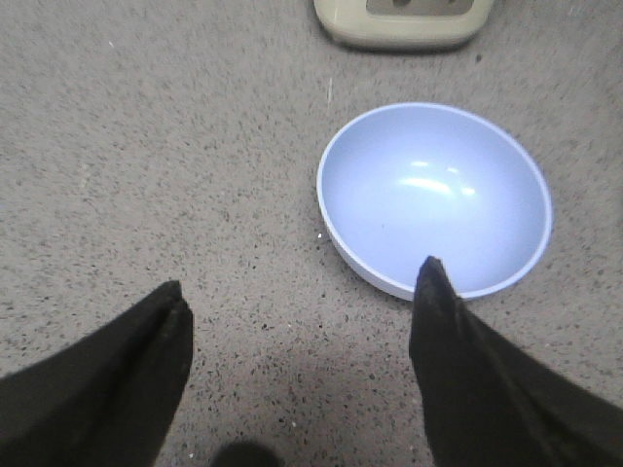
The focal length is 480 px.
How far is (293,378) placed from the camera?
270mm

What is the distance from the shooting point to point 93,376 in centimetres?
7.2

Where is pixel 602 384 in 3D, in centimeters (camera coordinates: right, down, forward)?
(16.6, 9.9, 27.6)

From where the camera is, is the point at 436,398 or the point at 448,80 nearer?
the point at 436,398

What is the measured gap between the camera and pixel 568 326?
0.29 m

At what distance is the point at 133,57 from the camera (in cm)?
39.9

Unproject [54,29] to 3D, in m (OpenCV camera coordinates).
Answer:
(-0.222, -0.156, 0.413)

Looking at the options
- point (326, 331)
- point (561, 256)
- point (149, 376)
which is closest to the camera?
point (149, 376)

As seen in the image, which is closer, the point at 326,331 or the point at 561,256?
the point at 326,331

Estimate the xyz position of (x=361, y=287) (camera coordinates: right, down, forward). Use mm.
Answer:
(31, 48, 301)

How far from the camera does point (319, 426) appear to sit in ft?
0.84

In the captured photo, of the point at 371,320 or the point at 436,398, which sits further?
the point at 371,320

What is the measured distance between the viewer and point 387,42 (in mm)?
395

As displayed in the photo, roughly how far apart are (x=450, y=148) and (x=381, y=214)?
0.210 ft

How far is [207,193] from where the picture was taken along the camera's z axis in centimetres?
33.2

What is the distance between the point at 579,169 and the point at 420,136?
131 mm

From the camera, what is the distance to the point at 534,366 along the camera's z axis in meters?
0.08

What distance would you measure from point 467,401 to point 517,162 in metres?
0.24

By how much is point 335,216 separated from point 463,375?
0.21m

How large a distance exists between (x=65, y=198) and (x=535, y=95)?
0.37 m

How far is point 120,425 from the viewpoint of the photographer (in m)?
0.08

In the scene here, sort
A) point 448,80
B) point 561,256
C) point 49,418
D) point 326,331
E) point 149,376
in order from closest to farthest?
point 49,418 < point 149,376 < point 326,331 < point 561,256 < point 448,80

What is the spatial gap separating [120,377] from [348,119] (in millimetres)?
317
